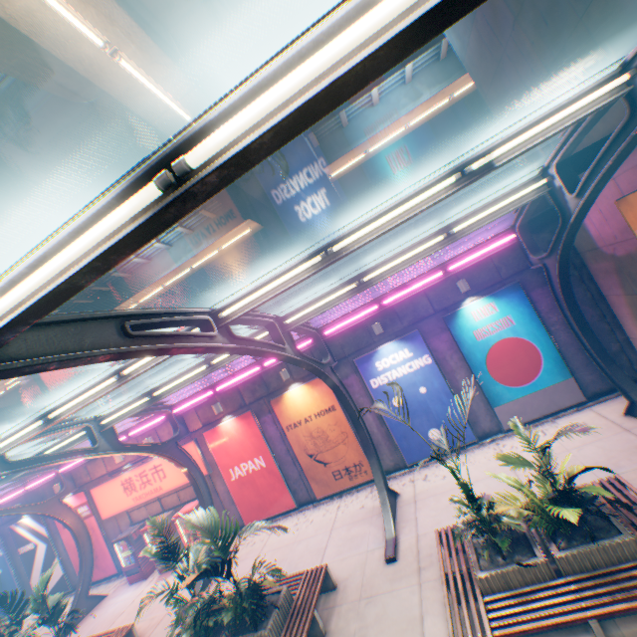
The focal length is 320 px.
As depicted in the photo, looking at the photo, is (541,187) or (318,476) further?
(318,476)

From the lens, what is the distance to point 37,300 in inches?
81.7

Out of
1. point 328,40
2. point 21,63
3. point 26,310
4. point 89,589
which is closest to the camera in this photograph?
point 328,40

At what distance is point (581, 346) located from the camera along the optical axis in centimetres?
938

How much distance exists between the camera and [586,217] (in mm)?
8922

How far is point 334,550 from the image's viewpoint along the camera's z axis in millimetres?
9500

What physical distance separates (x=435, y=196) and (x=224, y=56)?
7651 mm

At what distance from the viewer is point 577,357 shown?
407 inches

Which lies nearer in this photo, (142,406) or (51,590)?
(142,406)

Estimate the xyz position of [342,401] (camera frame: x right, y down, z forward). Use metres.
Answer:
(0.83, 2.82, 10.81)

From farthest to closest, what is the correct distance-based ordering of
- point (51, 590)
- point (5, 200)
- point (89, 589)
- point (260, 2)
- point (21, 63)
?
point (51, 590)
point (89, 589)
point (5, 200)
point (260, 2)
point (21, 63)

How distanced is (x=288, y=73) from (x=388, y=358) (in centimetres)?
1083

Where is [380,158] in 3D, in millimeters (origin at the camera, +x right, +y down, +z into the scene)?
(10828, -27805, 55438)

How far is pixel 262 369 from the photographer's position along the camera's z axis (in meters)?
12.2

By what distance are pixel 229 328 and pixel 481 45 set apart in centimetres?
1112

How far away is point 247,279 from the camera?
3588 centimetres

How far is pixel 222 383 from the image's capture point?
12.6 meters

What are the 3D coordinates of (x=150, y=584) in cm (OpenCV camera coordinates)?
(-697, 1106, 1323)

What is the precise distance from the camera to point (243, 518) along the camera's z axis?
44.8ft

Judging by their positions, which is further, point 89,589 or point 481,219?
point 89,589

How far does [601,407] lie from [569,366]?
4.64ft

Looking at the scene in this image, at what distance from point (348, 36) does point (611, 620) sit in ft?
26.1

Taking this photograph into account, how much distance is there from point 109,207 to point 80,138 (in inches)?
498
